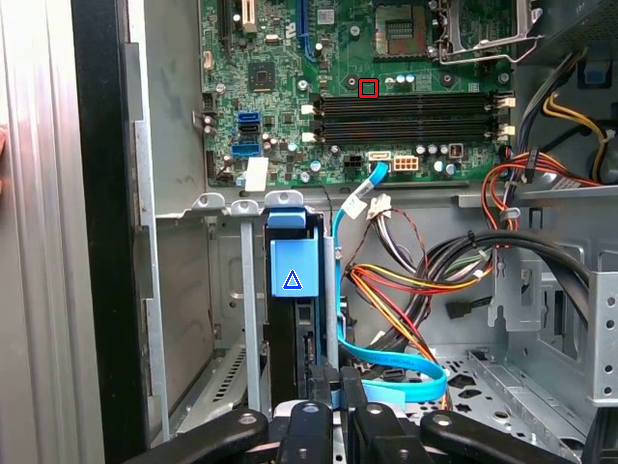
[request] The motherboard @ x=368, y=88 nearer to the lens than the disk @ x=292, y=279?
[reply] no
